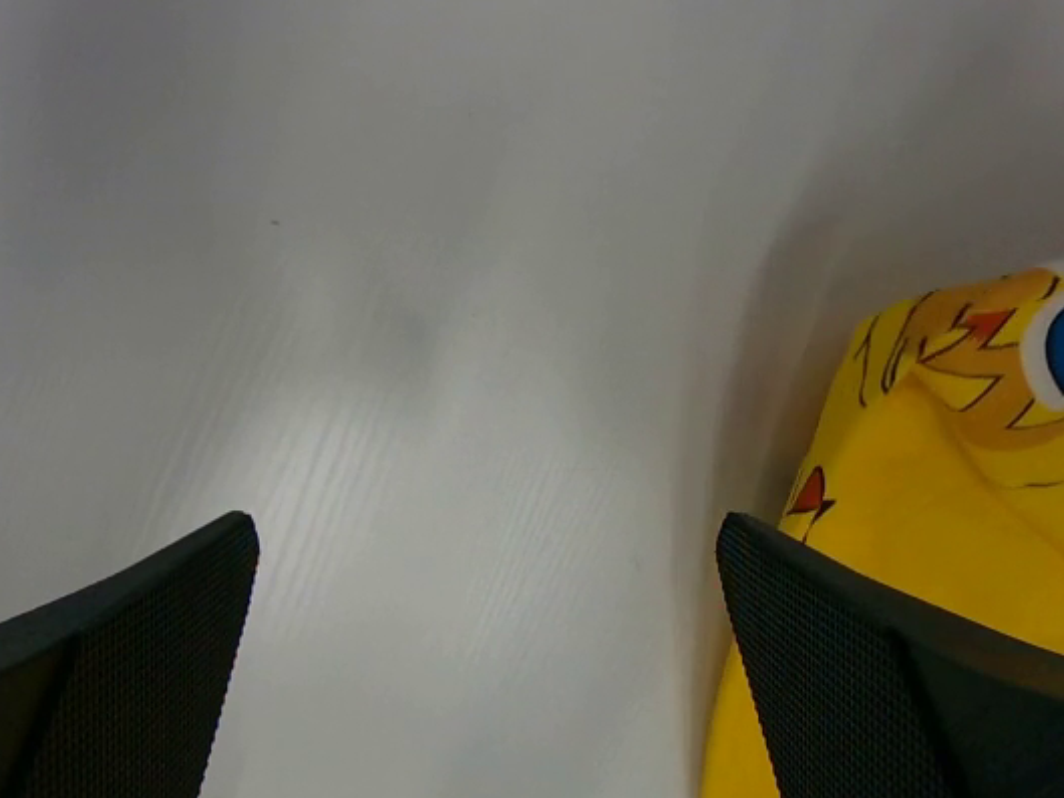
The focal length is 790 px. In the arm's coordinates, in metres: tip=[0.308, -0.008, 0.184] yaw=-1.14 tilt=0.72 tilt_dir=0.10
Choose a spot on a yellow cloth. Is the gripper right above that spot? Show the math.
Yellow cloth: at (972, 477)
Going straight down, the gripper lands at: (368, 394)
Offset right in the image: about 0.295 m
Offset up in the image: about -0.053 m
Image right, in the arm's axes = (cos(yaw), sin(yaw)) = (cos(-1.14), sin(-1.14)) = (0.418, -0.909)
Image up, in the arm's axes = (-sin(yaw), cos(yaw)) = (0.909, 0.418)
Move = offset right * image right + offset up * image up = 0.295 * (0.418, -0.909) + (-0.053) * (0.909, 0.418) = (0.075, -0.290) m
Target = tip + move = (0.308, -0.008) + (0.075, -0.290) = (0.383, -0.298) m
Distance to move = sqrt(0.075^2 + (-0.290)^2) = 0.300 m
Lined up (within 0.02 m)? 0.300 >= 0.02, so no
